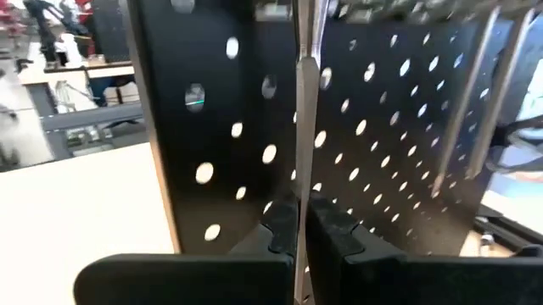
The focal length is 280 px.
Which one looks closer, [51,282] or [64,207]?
[51,282]

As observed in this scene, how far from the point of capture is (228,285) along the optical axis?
3.6 centimetres

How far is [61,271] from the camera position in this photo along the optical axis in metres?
0.472

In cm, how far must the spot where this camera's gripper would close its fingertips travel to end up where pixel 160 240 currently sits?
51.5

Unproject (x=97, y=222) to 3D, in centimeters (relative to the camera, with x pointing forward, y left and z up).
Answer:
(58.9, 38.1, -14.6)

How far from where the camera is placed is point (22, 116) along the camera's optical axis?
2.045 m

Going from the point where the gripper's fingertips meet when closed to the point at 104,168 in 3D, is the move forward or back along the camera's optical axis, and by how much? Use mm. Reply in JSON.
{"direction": "forward", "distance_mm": 699}

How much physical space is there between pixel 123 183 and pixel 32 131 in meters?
1.980

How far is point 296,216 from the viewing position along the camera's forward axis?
8.0 centimetres

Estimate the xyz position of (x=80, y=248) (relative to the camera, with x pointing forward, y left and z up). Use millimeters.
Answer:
(519, 371, -180)

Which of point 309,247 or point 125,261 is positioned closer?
point 125,261

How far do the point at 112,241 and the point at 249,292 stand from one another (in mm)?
610

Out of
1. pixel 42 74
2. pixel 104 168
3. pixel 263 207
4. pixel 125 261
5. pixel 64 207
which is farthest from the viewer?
pixel 42 74

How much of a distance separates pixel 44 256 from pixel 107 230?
0.105m

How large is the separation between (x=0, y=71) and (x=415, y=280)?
112.69 inches

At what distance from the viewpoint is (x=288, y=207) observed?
0.086m

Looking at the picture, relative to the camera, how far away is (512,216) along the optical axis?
0.552m

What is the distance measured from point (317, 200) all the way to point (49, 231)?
686 millimetres

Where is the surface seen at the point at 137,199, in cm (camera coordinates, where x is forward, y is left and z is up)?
(66.7, 33.3, -10.9)

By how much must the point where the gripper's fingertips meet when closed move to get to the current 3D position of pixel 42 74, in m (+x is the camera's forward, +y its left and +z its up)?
(1.537, 1.413, 0.504)

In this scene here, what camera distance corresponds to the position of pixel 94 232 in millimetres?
561

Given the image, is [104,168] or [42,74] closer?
[104,168]

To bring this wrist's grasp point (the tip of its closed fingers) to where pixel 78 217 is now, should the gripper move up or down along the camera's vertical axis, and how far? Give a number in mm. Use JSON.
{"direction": "down", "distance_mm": 120}

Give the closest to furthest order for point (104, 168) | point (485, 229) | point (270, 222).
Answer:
1. point (270, 222)
2. point (485, 229)
3. point (104, 168)

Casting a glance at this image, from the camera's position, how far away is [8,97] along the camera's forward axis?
2.036 metres

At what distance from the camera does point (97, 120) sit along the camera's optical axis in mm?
2000

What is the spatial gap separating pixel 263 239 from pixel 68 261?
0.590 metres
